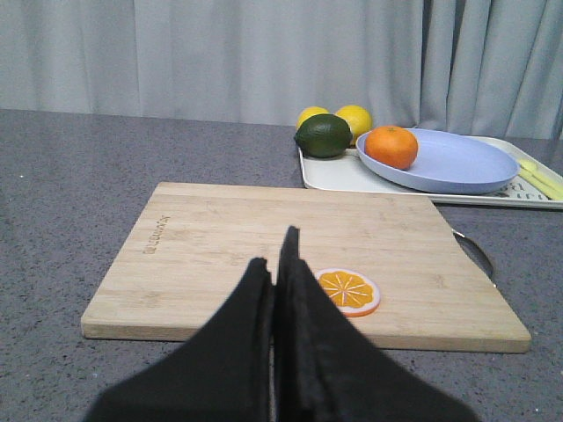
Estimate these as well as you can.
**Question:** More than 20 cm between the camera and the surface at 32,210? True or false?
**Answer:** True.

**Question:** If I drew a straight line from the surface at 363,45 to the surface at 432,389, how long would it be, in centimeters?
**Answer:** Roughly 77.9 cm.

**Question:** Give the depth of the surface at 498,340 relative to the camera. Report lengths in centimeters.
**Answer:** 32.1 cm from the camera.

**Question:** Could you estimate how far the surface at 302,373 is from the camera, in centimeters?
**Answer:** Looks like 7.4 cm.

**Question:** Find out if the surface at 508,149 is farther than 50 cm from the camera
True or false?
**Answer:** True.

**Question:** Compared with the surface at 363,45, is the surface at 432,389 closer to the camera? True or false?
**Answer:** True.

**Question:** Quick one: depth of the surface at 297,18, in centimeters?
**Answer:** It's 75.0 cm away.

